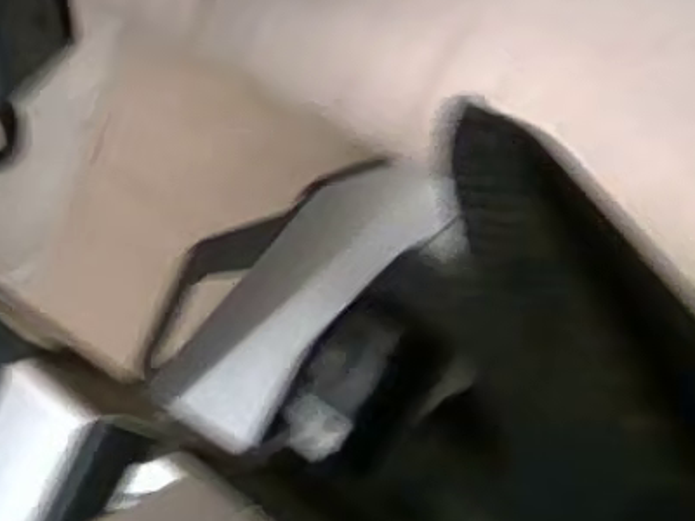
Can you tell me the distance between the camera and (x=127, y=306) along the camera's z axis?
1290 millimetres

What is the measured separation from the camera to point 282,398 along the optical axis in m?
0.920

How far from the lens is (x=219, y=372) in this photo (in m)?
0.925

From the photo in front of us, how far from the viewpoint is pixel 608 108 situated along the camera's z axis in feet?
0.871

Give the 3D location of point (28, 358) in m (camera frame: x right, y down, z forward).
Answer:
(-0.161, 0.051, 0.553)

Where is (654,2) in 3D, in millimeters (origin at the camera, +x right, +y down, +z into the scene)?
(64, -56, 259)

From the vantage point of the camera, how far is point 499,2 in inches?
10.82

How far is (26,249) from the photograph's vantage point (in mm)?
1348

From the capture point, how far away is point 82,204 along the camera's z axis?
130.0 centimetres

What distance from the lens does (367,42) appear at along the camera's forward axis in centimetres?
29.2

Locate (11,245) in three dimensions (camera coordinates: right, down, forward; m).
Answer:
(-0.421, -0.016, 1.356)

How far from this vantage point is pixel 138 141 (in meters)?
1.252
